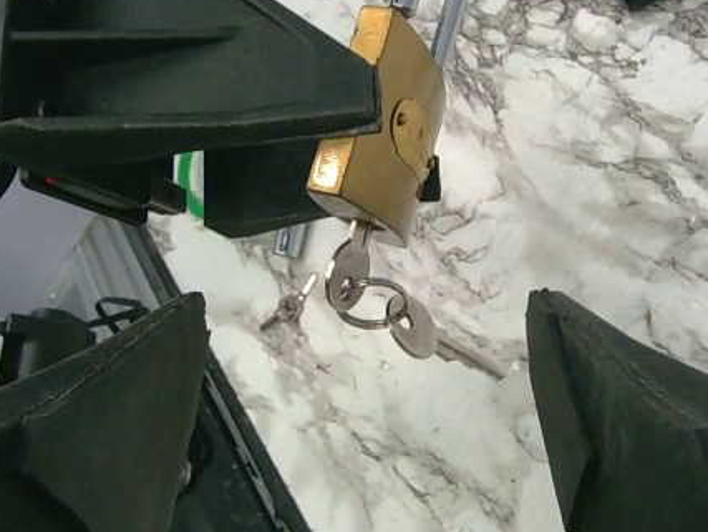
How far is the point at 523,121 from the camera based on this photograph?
1.342ft

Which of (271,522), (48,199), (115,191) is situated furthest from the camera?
(48,199)

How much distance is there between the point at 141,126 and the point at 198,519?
44.1 cm

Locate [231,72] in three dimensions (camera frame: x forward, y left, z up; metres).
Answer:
(0.140, 0.026, 0.042)

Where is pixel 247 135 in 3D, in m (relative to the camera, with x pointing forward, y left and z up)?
(0.138, 0.022, 0.028)

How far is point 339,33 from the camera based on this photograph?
0.570 m

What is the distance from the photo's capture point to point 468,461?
372 mm

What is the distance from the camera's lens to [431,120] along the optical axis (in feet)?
0.551

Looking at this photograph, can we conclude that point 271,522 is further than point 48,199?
No

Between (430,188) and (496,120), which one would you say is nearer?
(430,188)

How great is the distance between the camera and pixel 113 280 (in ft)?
2.351

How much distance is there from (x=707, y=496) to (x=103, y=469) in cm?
8.1

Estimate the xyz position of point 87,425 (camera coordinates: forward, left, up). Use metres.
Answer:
(0.095, 0.037, -0.022)

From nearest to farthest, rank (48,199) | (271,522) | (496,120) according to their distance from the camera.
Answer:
(496,120) → (271,522) → (48,199)

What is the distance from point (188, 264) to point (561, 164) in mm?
380

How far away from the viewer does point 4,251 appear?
76.3 cm

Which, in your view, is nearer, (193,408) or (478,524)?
(193,408)

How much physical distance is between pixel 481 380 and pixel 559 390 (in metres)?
0.264

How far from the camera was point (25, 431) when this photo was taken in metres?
0.080

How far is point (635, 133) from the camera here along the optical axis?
354 millimetres

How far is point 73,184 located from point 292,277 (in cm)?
35.2

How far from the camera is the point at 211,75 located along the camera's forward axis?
141 millimetres

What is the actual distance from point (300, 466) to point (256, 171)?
30.1 centimetres
